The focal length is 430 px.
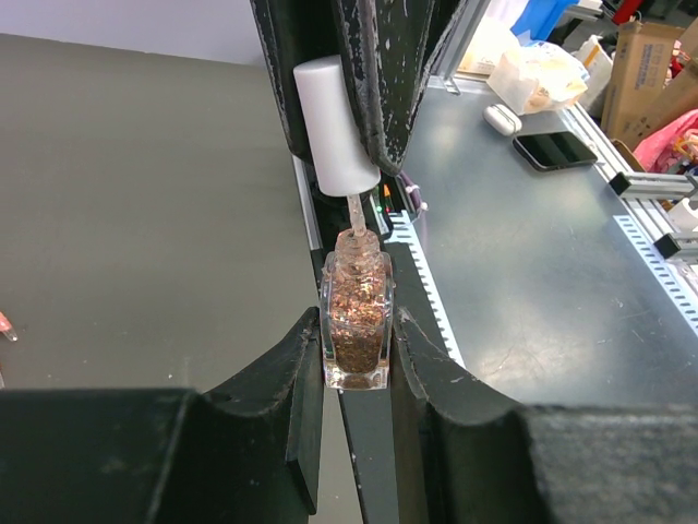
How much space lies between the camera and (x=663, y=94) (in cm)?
231.7

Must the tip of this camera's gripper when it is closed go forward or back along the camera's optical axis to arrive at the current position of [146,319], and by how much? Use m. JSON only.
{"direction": "forward", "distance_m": 0.208}

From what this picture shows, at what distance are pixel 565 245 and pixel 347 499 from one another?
42.8 cm

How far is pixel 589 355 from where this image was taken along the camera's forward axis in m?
0.46

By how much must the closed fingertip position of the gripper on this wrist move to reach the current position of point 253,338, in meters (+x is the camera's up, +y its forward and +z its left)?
(-0.048, 0.224, 0.089)

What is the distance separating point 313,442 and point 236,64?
62.0 centimetres

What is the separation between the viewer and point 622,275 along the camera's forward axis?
560 millimetres

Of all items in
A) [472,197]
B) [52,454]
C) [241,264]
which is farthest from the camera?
[472,197]

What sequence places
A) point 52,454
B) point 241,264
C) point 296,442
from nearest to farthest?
1. point 52,454
2. point 296,442
3. point 241,264

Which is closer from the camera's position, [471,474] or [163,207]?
[471,474]

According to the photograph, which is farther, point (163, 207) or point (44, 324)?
point (163, 207)

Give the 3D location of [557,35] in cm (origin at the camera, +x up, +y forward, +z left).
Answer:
(69.7, 129.5, -62.5)

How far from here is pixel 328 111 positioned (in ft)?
0.31

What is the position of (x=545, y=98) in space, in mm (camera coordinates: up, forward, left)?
(275, 711, -322)

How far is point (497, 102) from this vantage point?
752mm

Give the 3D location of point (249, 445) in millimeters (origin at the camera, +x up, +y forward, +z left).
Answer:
(-22, 50, 12)

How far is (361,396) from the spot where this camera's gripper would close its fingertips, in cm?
23.8

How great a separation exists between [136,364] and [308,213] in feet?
0.75

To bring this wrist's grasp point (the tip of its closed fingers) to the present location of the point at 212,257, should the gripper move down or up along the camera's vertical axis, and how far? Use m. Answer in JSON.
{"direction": "up", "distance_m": 0.025}

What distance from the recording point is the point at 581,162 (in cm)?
69.0

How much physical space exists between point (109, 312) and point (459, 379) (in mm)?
349

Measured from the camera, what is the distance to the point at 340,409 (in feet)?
1.17

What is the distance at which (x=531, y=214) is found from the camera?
1.916ft

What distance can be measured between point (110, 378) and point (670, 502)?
1.204ft

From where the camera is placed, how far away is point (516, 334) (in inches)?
17.81

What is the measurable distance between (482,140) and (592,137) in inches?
10.24

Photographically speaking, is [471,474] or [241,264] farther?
[241,264]
